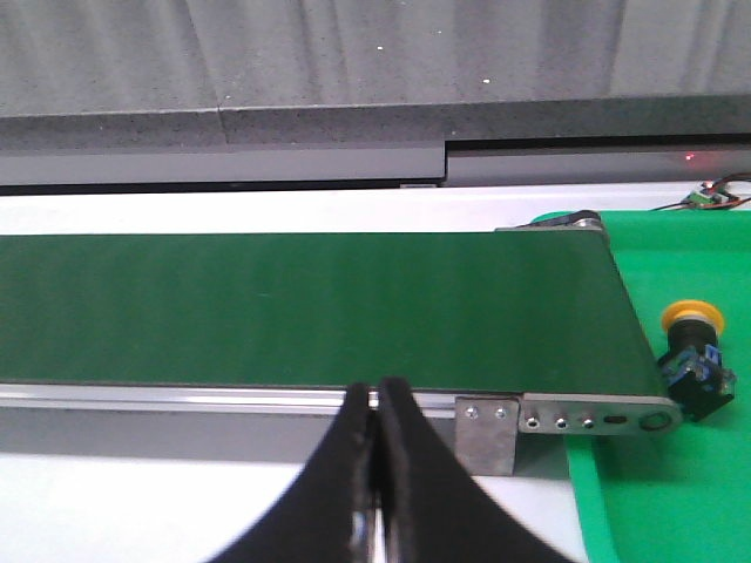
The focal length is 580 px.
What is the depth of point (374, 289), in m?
0.386
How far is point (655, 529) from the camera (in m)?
0.317
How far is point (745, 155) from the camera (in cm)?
57.5
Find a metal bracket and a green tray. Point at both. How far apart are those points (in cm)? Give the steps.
Metal bracket: pixel (486, 421), depth ≈ 32.1 cm
Green tray: pixel (661, 499), depth ≈ 33.0 cm
Difference in the image plane ≈ 11.0 cm
Depth difference = 33.0 − 32.1 = 0.9 cm
Distance = √(difference in the image plane² + depth difference²) = √(11.0² + 0.9²) = 11.0 cm
